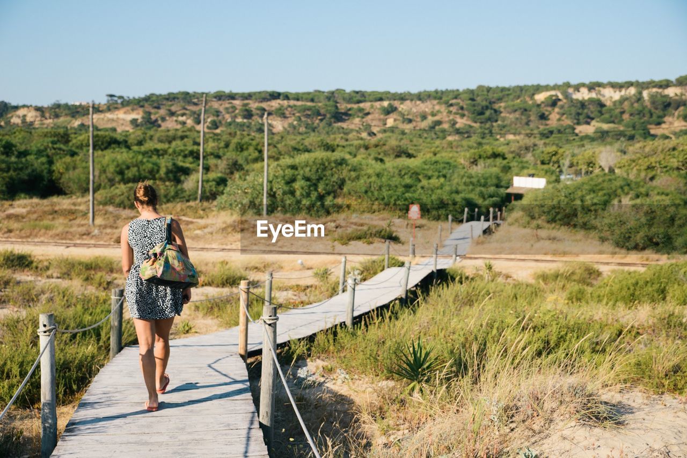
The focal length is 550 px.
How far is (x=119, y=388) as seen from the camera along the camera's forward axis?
505 cm

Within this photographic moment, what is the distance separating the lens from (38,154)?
1398 inches

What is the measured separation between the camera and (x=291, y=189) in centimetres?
3086

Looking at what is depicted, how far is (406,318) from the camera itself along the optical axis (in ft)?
27.3

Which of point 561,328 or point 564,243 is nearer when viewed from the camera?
point 561,328

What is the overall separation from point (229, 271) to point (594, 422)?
1151 cm

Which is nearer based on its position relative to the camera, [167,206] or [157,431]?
[157,431]

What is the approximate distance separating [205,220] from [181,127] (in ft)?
170

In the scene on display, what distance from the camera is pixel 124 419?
4.38 metres

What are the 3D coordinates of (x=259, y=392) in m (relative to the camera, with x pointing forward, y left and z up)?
(6.77, 1.03, -2.00)

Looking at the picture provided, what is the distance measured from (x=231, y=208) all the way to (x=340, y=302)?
19721 mm

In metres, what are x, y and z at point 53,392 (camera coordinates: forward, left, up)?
(4.02, 2.10, -1.19)

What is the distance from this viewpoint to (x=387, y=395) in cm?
614

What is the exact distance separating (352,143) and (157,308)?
5277 centimetres

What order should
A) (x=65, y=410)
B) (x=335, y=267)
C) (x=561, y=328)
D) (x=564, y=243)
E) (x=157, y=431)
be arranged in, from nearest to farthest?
(x=157, y=431) < (x=65, y=410) < (x=561, y=328) < (x=335, y=267) < (x=564, y=243)

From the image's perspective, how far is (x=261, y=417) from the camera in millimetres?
4688

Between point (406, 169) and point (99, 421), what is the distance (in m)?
32.2

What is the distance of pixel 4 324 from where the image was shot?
7871 millimetres

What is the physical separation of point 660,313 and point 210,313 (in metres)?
8.00

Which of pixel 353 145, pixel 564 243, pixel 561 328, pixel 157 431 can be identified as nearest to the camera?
pixel 157 431

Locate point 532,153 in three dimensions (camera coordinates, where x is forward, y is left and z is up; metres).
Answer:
(56.00, -19.11, 7.64)

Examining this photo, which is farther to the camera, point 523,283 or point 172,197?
point 172,197

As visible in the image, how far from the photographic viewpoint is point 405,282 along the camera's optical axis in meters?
10.6
